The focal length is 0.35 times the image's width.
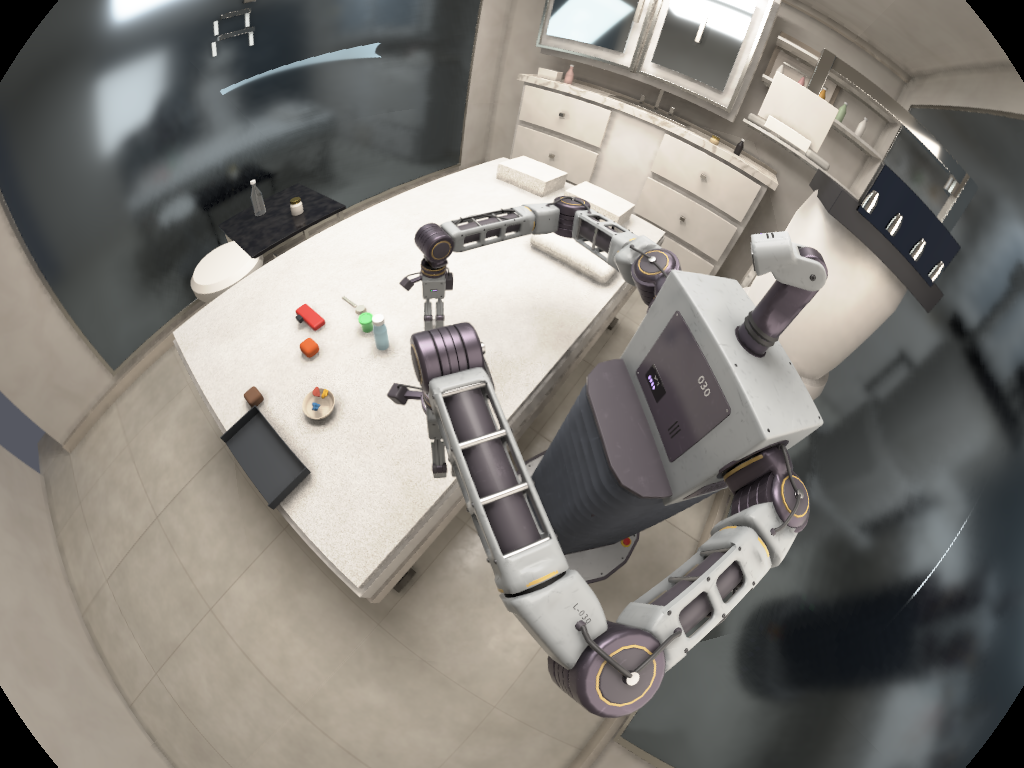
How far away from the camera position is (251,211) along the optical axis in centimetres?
156.1

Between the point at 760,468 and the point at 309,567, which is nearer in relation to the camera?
the point at 760,468

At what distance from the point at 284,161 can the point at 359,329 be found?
1.813 metres

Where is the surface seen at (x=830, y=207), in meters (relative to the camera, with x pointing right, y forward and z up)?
(0.813, 0.576, 0.451)

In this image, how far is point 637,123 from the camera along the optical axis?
6.745 feet

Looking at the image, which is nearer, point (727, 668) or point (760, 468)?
point (760, 468)

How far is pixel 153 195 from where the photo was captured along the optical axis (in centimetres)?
106.9

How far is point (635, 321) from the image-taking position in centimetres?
246.1

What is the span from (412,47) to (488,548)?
3203 millimetres

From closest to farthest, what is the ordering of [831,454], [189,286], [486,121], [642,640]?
[642,640]
[831,454]
[189,286]
[486,121]

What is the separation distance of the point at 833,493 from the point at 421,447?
1357 millimetres

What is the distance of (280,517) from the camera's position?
1334 millimetres

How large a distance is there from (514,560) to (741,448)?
0.362 meters

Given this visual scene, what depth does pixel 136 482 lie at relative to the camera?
1166 mm

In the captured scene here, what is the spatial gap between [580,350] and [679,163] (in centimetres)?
187.7

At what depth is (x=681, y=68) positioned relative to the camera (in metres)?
1.525

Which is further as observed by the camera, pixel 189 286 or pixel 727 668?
pixel 189 286

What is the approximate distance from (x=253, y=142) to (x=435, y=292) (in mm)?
1999

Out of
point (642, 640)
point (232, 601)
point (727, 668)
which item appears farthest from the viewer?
point (232, 601)

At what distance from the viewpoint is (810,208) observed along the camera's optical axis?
2.394ft

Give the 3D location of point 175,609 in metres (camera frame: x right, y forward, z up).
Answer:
(-1.606, 0.910, -1.076)

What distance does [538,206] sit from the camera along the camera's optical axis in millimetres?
863

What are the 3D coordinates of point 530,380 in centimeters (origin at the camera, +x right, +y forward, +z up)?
(5.4, 105.3, 1.0)
